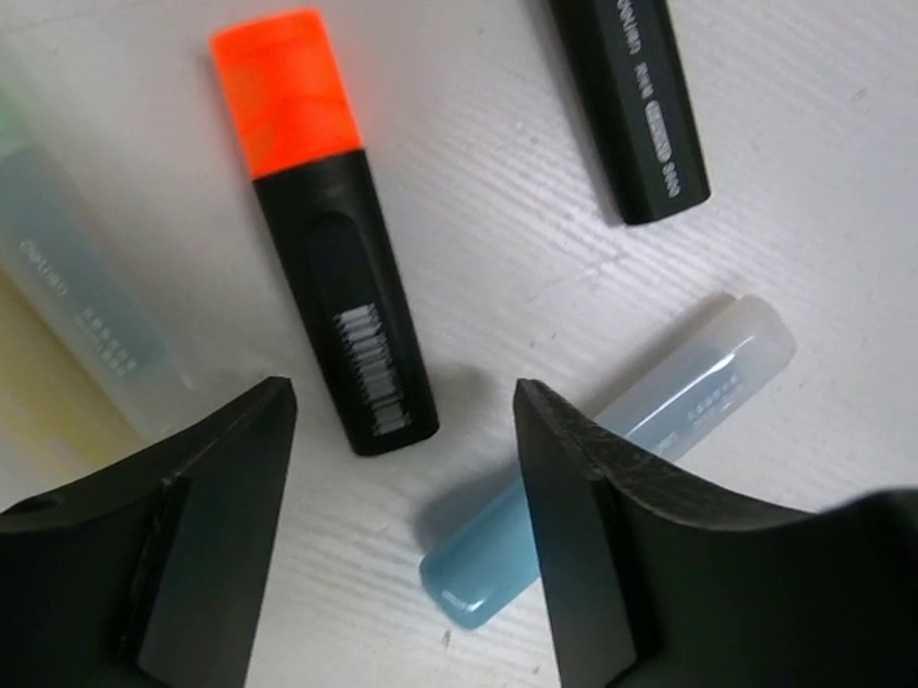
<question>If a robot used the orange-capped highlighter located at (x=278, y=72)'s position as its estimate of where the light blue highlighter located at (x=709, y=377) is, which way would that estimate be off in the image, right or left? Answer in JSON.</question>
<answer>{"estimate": "left"}</answer>
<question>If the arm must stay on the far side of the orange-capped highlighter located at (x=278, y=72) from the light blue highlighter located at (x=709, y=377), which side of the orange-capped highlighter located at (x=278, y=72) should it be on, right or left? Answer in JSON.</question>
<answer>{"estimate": "left"}</answer>
